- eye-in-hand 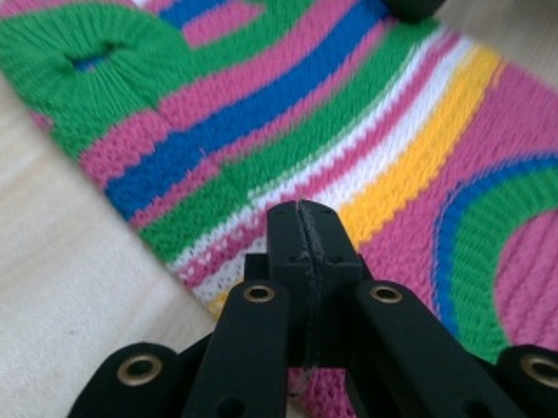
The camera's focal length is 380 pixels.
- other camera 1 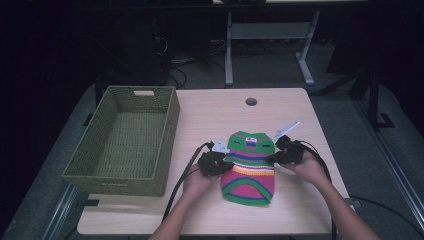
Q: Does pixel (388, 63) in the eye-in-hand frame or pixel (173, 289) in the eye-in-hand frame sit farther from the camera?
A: Pixel (388, 63) in the eye-in-hand frame
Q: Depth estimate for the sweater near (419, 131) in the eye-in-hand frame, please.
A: 0.137 meters
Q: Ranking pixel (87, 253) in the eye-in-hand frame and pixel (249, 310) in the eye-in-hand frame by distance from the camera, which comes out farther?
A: Pixel (87, 253) in the eye-in-hand frame
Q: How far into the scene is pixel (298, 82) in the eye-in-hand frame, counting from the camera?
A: 0.141 meters
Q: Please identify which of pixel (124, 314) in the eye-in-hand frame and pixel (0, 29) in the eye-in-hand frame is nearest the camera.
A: Pixel (124, 314) in the eye-in-hand frame
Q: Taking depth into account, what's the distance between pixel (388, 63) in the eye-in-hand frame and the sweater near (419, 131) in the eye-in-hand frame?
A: 0.039 meters
